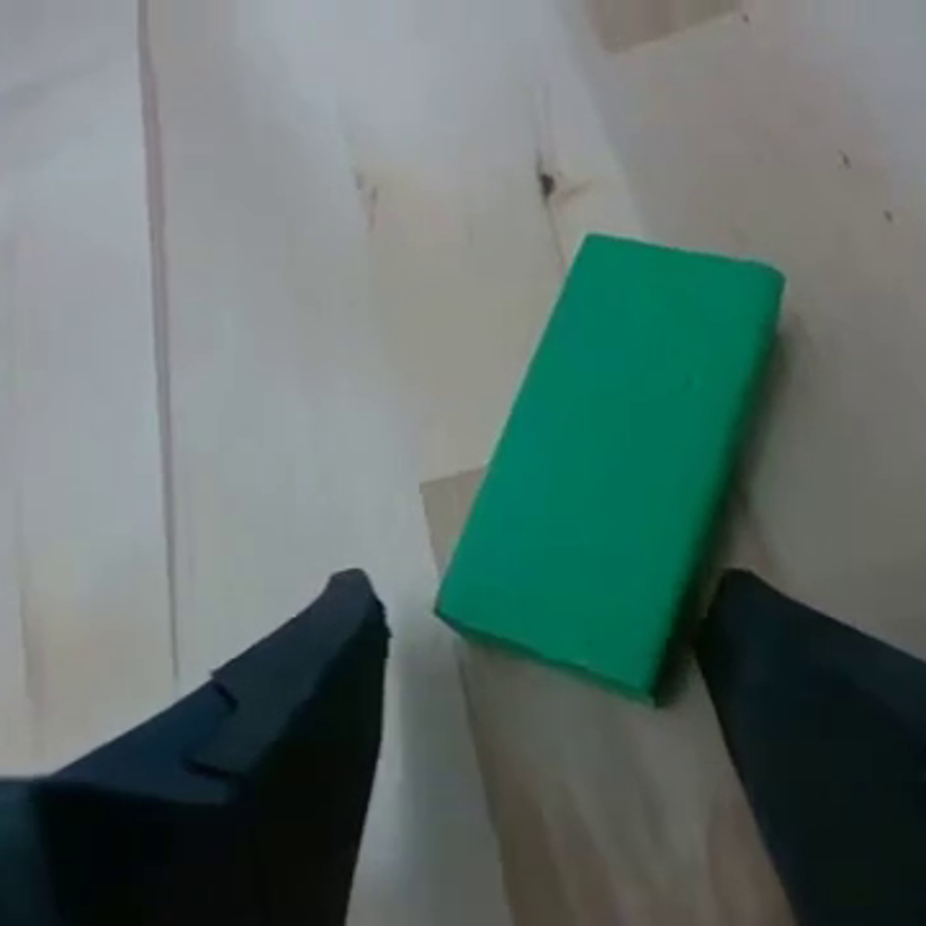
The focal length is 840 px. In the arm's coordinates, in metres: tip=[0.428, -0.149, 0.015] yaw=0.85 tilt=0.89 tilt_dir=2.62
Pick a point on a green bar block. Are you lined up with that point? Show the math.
Green bar block: at (616, 464)
Going straight down, the gripper lands at: (545, 616)
Gap right in the image ≈ 0.012 m
Gap up in the image ≈ 0.014 m
Image right, in the arm's axes = (cos(yaw), sin(yaw)) = (cos(0.85), sin(0.85)) = (0.660, 0.751)
Image up, in the arm's axes = (-sin(yaw), cos(yaw)) = (-0.751, 0.660)
Move = gap right × image right + gap up × image up = 0.012 × (0.660, 0.751) + 0.014 × (-0.751, 0.660) = (-0.003, 0.018) m
Goal = tip + move = (0.428, -0.149) + (-0.003, 0.018) = (0.425, -0.131) m
Distance to move = √((-0.003)² + 0.018²) = 0.018 m
Lined up (within 0.02 m)? 0.018 < 0.02, so yes
